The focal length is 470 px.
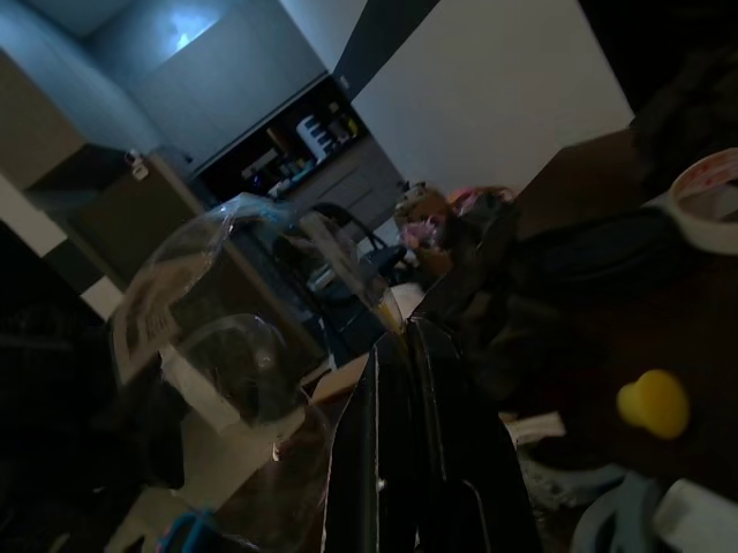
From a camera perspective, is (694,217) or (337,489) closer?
(337,489)

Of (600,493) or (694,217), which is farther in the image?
(694,217)

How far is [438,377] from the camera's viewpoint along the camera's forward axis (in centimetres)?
8.0

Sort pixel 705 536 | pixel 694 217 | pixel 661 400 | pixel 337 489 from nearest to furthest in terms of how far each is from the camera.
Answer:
pixel 337 489 < pixel 705 536 < pixel 661 400 < pixel 694 217

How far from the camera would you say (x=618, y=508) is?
182 mm

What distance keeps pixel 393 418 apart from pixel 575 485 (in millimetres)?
177

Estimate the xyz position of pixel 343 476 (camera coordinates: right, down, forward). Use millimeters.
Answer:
(-4, 31, 69)

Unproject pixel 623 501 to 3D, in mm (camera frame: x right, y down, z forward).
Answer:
(100, 90, 182)

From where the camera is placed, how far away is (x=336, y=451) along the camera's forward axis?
75 millimetres

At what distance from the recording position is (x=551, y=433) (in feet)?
0.800

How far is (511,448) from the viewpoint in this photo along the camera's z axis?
71 millimetres

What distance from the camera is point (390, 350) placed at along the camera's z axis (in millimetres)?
93

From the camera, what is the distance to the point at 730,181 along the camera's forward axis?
34.3cm

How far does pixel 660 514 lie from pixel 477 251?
0.721 feet

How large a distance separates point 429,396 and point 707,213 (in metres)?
0.355

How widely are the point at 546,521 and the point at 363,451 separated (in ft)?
0.623

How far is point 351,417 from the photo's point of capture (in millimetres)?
79
